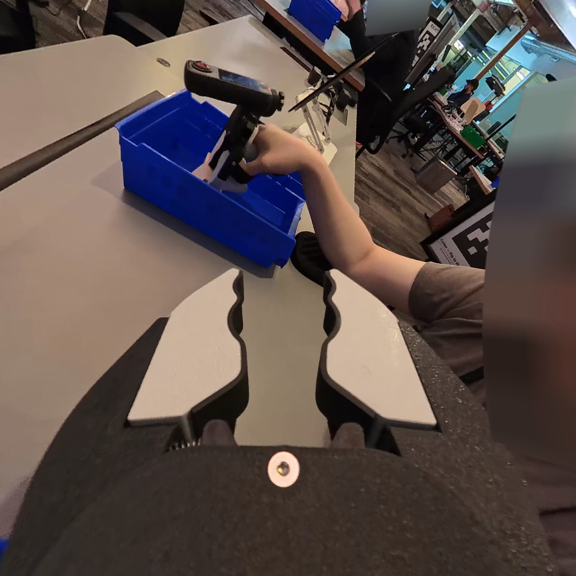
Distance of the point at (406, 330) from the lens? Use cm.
9.0 centimetres.
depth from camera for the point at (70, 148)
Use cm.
39.9 centimetres.
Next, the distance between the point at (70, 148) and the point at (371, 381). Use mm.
542 millimetres.
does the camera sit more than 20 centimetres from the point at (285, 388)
Yep.
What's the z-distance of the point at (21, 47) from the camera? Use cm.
133.7 centimetres.
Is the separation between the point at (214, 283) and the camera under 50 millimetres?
Nope.
